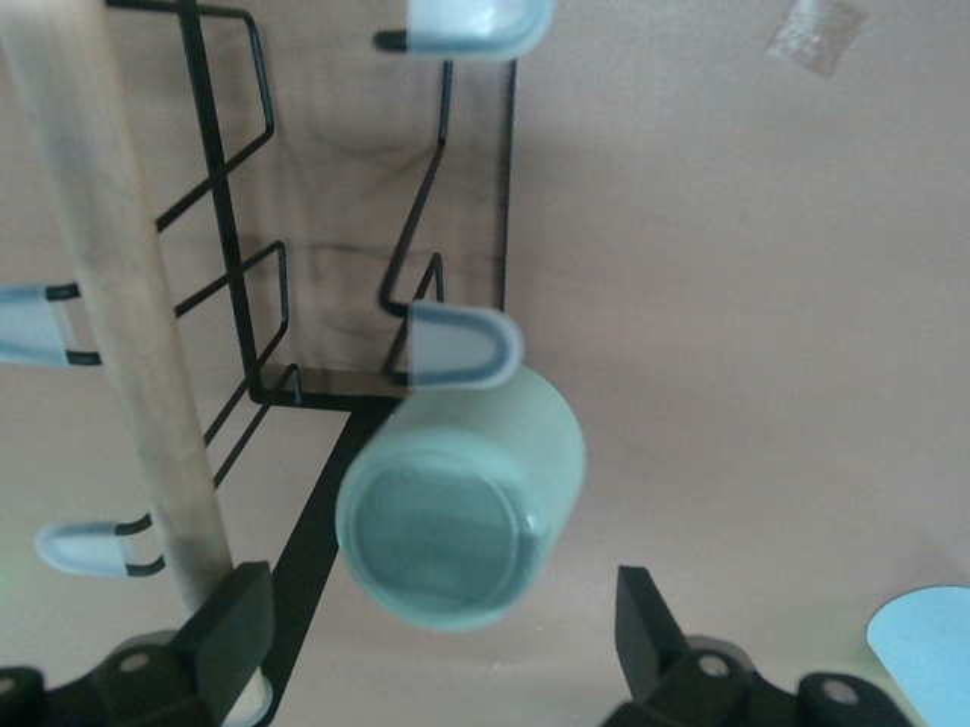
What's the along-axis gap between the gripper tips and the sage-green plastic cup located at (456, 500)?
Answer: About 0.5 centimetres along the axis.
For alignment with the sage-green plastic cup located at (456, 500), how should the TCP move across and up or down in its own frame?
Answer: Shift 0.2 centimetres right and 2.1 centimetres up.
